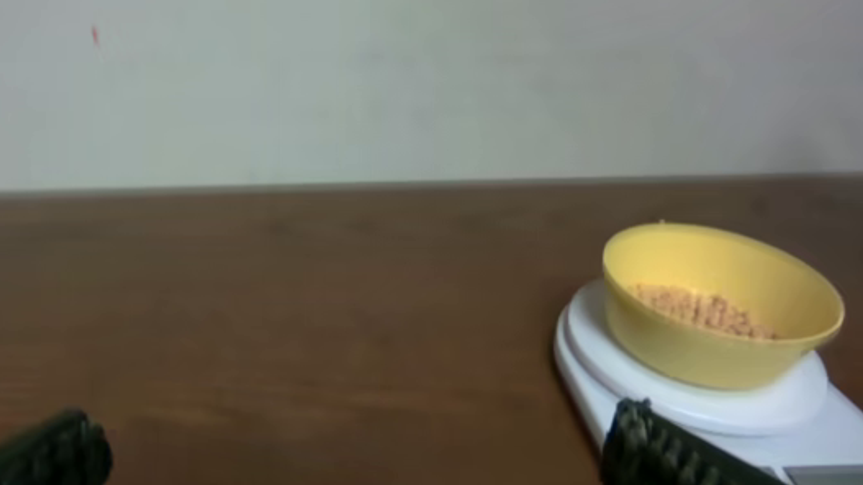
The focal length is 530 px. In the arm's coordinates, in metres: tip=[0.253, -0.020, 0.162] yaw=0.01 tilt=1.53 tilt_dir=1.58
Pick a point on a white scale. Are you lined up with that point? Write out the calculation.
White scale: at (790, 425)
Spot straight below the gripper: below the picture
Error right in the picture: about 0.227 m
Error up in the picture: about 0.131 m
Picture right, in the arm's axes = (cos(yaw), sin(yaw)) = (cos(0.01), sin(0.01)) = (1.000, 0.010)
Picture up, in the arm's axes = (-sin(yaw), cos(yaw)) = (-0.010, 1.000)
Move = error right * picture right + error up * picture up = 0.227 * (1.000, 0.010) + 0.131 * (-0.010, 1.000) = (0.226, 0.133) m
New position = tip + move = (0.253, -0.020) + (0.226, 0.133) = (0.479, 0.113) m
Distance to move = sqrt(0.226^2 + 0.133^2) = 0.262 m
Lined up (within 0.02 m)? 0.262 >= 0.02, so no
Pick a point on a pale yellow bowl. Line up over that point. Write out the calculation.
Pale yellow bowl: at (703, 259)
Spot straight below the gripper: below the picture
Error right in the picture: about 0.230 m
Error up in the picture: about 0.239 m
Picture right, in the arm's axes = (cos(yaw), sin(yaw)) = (cos(0.01), sin(0.01)) = (1.000, 0.010)
Picture up, in the arm's axes = (-sin(yaw), cos(yaw)) = (-0.010, 1.000)
Move = error right * picture right + error up * picture up = 0.230 * (1.000, 0.010) + 0.239 * (-0.010, 1.000) = (0.228, 0.241) m
New position = tip + move = (0.253, -0.020) + (0.228, 0.241) = (0.481, 0.221) m
Distance to move = sqrt(0.228^2 + 0.241^2) = 0.332 m
Lined up already (within 0.02 m)? 0.332 >= 0.02, so no
